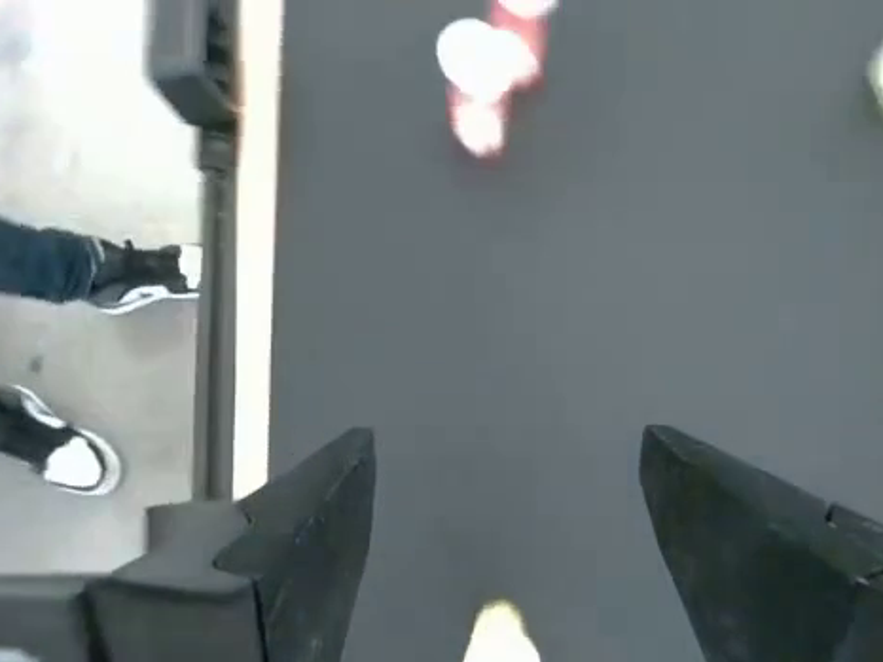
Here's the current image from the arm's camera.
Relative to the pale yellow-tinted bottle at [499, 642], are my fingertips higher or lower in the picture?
higher
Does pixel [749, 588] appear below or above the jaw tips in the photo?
below
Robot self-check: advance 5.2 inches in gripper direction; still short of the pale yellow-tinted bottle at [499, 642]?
no
